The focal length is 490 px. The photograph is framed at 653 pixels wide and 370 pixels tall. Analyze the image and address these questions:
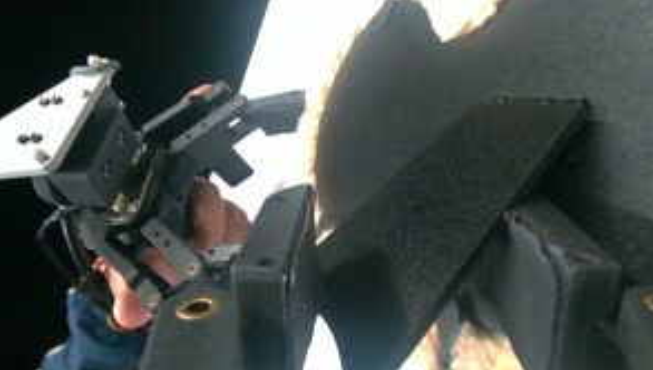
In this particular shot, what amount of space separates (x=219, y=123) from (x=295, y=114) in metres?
0.04

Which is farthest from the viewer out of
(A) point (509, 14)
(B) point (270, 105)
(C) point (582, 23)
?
(B) point (270, 105)

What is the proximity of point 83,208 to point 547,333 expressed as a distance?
24.3 centimetres

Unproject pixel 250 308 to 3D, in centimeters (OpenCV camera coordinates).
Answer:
(-1.1, 1.8, 7.1)

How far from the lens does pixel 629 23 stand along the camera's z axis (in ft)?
0.36

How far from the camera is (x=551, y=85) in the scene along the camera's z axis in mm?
112

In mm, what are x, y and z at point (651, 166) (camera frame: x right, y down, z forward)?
(68, -4, 97)

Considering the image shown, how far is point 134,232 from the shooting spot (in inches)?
9.52

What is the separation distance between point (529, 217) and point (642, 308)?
2.4 centimetres

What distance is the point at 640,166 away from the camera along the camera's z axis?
99 millimetres

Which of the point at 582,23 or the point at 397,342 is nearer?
the point at 397,342

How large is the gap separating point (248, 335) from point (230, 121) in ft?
0.65

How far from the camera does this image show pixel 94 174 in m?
0.23

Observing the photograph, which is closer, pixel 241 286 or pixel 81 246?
pixel 241 286

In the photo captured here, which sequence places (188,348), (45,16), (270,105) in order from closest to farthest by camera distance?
(188,348)
(270,105)
(45,16)

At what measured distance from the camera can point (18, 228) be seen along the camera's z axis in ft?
2.48

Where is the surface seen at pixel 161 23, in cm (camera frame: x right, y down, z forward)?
(-24.1, -23.8, 73.7)

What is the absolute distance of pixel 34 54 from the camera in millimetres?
693

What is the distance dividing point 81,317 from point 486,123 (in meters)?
0.31

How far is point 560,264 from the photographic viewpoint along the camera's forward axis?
68 mm

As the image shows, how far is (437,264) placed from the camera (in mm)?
86

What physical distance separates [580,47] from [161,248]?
189mm

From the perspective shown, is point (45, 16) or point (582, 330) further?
point (45, 16)
